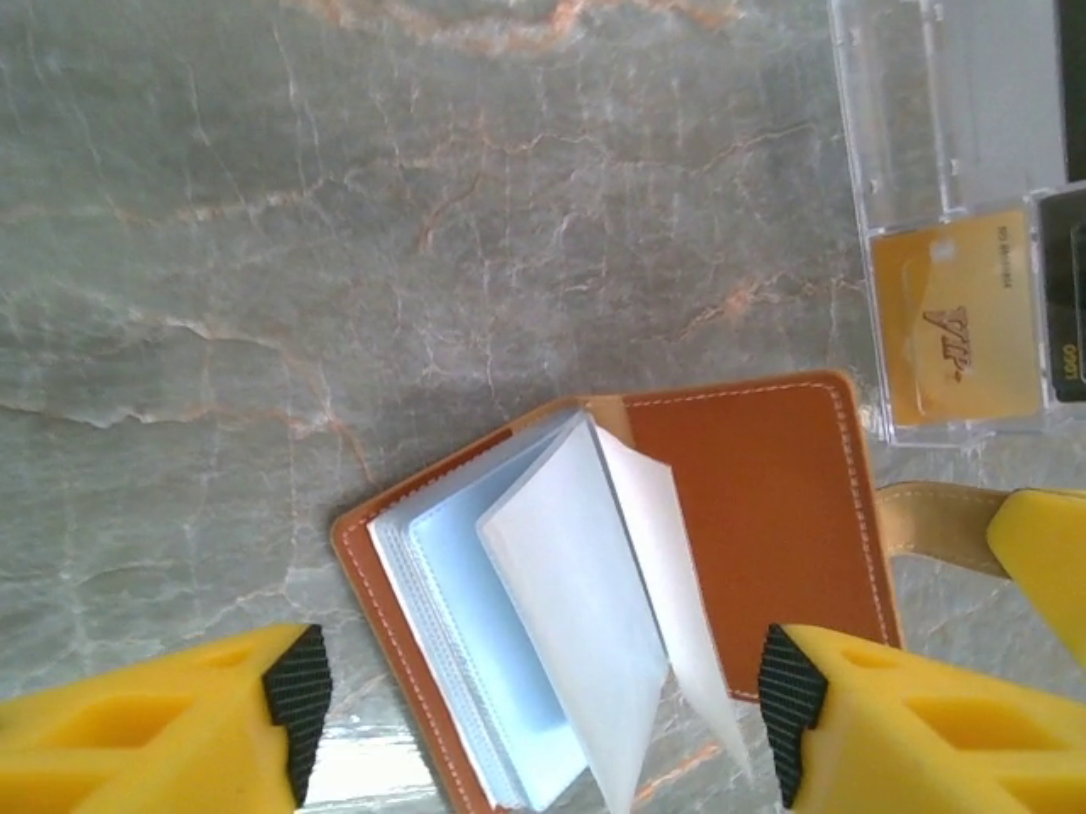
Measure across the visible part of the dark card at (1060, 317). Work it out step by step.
True size ≈ 9.1 cm
Opposite edges: (1060, 192), (1060, 401)
Size in the image = 401 − 192 = 209 px
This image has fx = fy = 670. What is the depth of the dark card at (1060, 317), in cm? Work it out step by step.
Distance from the camera = focal length × true size / size in the image = 670 × 9.1 / 209 = 29.2 cm
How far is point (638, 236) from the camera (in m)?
0.219
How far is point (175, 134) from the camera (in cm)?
14.4
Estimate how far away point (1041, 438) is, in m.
0.408
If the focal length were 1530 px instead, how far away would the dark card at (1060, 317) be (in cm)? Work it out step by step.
Distance from the camera = focal length × true size / size in the image = 1530 × 9.1 / 209 = 66.6 cm
